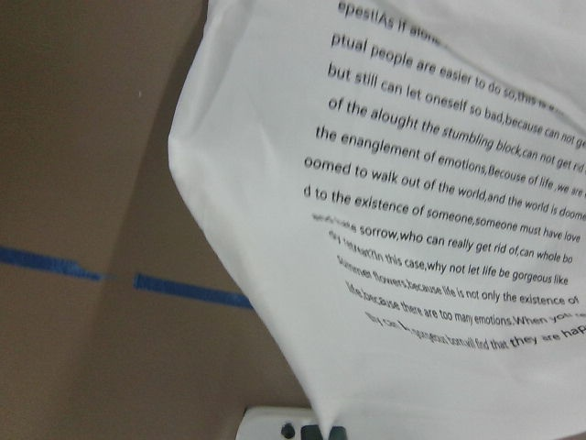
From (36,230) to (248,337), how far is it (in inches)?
6.41

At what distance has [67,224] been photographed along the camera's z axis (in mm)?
279

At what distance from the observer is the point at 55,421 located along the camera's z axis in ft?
0.960

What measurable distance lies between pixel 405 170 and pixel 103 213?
0.204m

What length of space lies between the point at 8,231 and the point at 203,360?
0.516 ft

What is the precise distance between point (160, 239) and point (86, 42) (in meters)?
0.134

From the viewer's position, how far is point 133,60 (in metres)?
0.276

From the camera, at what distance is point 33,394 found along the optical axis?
287 mm

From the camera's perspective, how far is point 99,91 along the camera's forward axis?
0.273 meters

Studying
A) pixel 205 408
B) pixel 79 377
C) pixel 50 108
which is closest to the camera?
pixel 50 108

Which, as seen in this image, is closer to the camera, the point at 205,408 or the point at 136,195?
the point at 136,195

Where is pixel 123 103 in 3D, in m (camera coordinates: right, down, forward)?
(-0.111, -0.078, 0.277)

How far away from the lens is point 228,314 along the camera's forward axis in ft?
1.040

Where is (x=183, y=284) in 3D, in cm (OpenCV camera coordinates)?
(-7.9, 4.4, 30.5)

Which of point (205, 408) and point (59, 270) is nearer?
point (59, 270)

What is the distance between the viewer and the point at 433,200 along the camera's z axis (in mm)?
293

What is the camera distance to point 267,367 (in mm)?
330

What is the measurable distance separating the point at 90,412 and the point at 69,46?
0.246m

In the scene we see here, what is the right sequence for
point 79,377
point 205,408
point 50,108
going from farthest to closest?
point 205,408, point 79,377, point 50,108

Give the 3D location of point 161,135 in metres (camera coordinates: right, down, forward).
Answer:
(-0.088, -0.058, 0.284)

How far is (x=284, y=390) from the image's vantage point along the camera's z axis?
336 mm

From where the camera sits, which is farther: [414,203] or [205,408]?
[205,408]

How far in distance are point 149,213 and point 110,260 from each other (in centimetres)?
4.2
